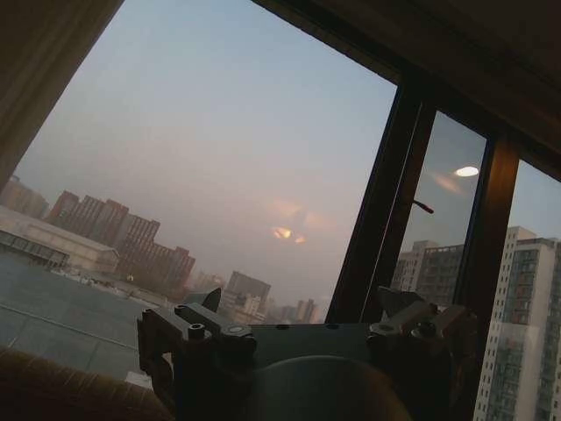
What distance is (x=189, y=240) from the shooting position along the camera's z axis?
2.715 feet

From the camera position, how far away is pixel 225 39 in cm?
92.5

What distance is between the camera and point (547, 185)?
1.118 m

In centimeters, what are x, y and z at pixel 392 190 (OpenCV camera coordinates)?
(30.8, -7.0, 97.3)

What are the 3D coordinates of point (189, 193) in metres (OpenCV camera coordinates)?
(-0.224, -0.054, 0.843)

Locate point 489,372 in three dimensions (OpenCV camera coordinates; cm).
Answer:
(58.7, 44.3, 97.6)

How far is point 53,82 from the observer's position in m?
0.794

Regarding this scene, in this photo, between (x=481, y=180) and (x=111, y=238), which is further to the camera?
(x=481, y=180)

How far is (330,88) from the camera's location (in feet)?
3.228

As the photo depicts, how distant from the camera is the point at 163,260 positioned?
0.807 metres

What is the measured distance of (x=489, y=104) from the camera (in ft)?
3.326

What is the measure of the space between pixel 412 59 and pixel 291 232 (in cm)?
60.5

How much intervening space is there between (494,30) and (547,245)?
66.9 cm

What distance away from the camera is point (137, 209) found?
808 millimetres

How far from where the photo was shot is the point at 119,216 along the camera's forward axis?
0.797 metres

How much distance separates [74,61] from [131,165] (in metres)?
0.282

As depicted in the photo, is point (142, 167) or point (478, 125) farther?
point (478, 125)

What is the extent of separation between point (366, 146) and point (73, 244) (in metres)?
0.783

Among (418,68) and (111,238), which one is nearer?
(111,238)

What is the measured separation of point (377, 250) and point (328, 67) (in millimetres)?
534

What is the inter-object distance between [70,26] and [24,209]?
44.3 cm
